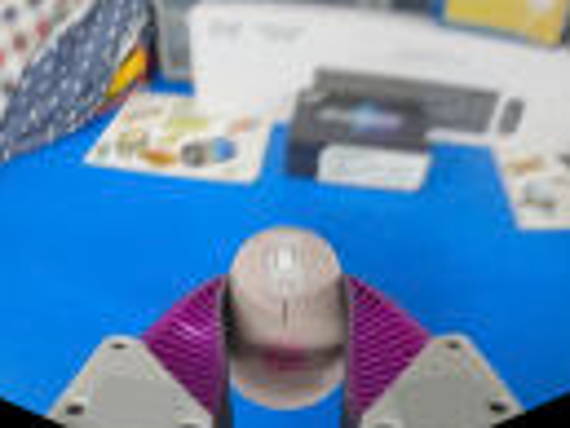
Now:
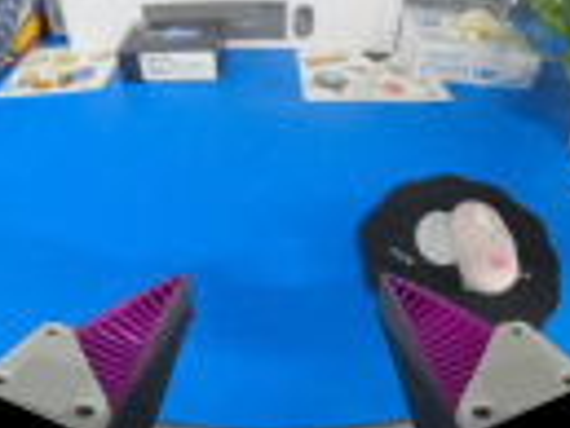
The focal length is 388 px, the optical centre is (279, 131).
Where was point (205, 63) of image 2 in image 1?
[413, 170]
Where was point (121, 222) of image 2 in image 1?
[332, 421]
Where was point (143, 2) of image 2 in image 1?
[319, 63]
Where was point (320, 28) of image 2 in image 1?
[525, 126]
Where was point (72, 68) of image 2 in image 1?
[202, 137]
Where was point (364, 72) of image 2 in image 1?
[565, 186]
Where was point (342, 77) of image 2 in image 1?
[550, 193]
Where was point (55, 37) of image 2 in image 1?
[167, 80]
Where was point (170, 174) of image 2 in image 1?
hidden
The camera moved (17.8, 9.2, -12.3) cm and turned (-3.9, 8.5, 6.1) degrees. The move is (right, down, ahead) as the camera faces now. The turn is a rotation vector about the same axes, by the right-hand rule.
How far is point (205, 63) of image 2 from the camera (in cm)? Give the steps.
In image 1: (413, 170)
Lens distortion: too large to triangulate
Depth ≈ 50.8 cm
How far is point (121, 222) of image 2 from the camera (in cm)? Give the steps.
In image 1: (332, 421)
Lens distortion: too large to triangulate
Depth ≈ 34.7 cm
